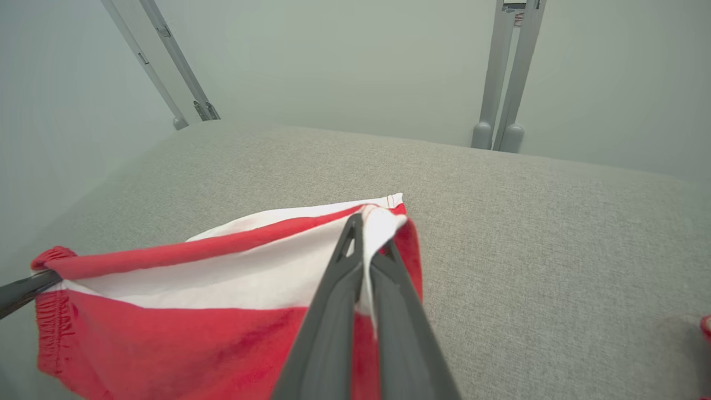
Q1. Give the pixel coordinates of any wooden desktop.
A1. This photo doesn't show any wooden desktop.

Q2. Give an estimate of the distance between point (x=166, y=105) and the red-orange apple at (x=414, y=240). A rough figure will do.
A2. I can't answer that: there isn't a red-orange apple in the photo.

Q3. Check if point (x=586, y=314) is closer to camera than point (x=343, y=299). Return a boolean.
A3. False

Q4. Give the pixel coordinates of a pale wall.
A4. (x=355, y=55)

